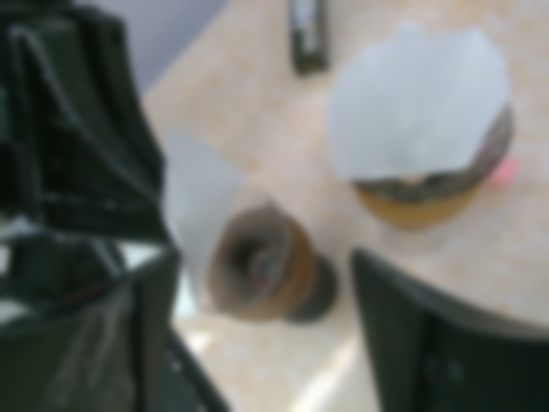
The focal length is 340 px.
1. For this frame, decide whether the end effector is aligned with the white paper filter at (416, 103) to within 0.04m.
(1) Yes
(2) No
2
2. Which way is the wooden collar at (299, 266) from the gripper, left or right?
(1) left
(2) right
2
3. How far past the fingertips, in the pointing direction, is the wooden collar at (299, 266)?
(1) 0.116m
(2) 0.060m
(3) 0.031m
2
